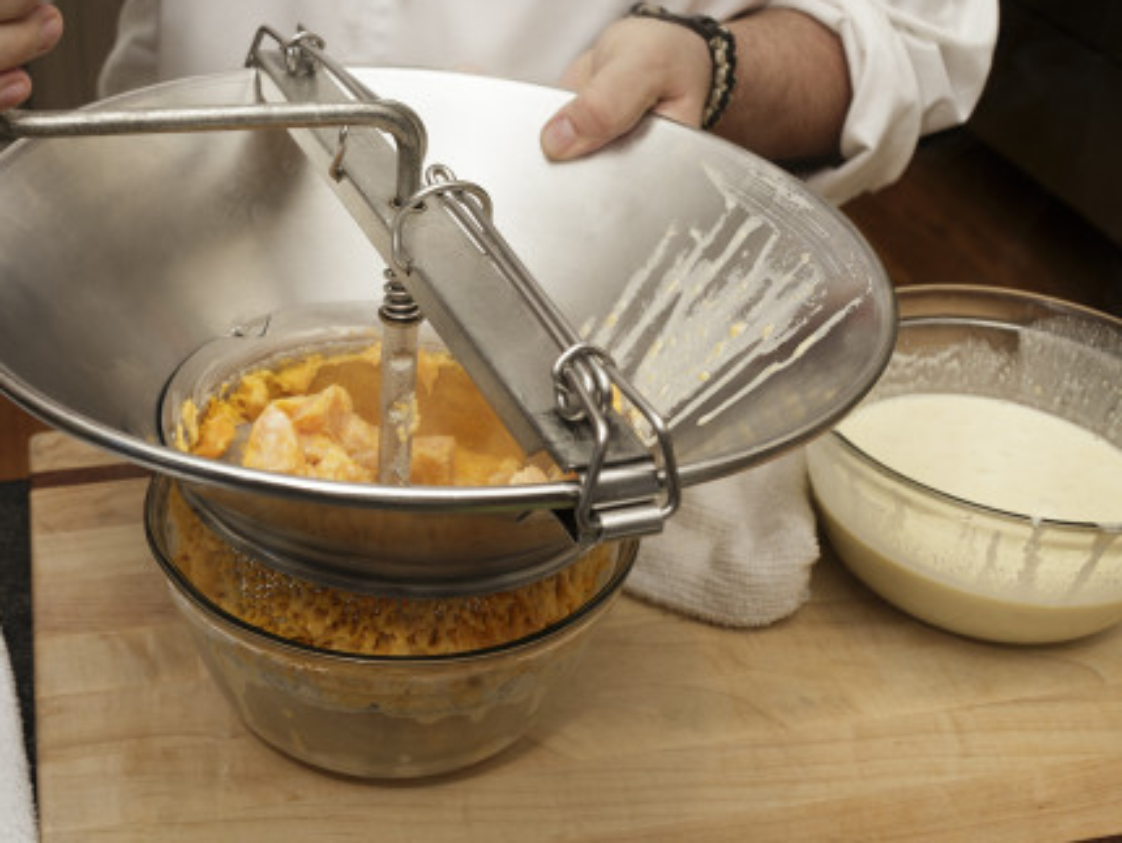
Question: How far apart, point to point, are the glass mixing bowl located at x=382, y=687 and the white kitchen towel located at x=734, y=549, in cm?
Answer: 18.6 centimetres

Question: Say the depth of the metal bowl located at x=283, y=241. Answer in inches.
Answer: 35.0 inches

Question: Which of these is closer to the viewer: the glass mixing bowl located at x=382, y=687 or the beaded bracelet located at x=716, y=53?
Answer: the glass mixing bowl

